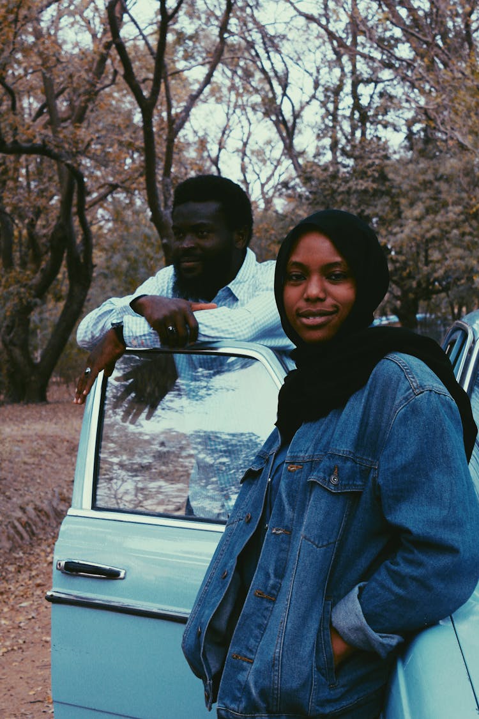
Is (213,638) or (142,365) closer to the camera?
(213,638)

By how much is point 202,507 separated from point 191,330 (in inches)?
22.7

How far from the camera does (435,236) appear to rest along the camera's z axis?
59.3 feet

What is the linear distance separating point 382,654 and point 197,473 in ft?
4.27

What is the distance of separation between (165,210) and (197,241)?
33.0ft

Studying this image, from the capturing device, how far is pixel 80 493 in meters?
2.82

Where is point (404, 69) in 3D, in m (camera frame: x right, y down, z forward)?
(3.24, -5.68, 16.30)

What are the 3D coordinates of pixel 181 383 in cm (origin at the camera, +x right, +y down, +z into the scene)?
(-20, 8, 282)

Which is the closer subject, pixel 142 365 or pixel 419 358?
pixel 419 358

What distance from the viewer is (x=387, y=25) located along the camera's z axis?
15398 millimetres

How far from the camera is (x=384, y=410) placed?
156 cm

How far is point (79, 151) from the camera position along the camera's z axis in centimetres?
1330

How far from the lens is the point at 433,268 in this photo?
19.8 meters

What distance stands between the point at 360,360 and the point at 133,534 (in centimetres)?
130

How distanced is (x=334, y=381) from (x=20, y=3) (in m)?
11.1

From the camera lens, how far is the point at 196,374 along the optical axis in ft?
9.17

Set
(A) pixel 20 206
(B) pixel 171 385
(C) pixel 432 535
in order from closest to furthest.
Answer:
(C) pixel 432 535 → (B) pixel 171 385 → (A) pixel 20 206

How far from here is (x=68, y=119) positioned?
16.1m

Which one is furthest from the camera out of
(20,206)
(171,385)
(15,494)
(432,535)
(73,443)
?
(20,206)

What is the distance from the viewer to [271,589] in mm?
1591

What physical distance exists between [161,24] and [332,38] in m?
6.97

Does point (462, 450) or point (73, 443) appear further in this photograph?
point (73, 443)

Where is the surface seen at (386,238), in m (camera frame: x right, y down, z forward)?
(3.37, -2.78, 19.14)
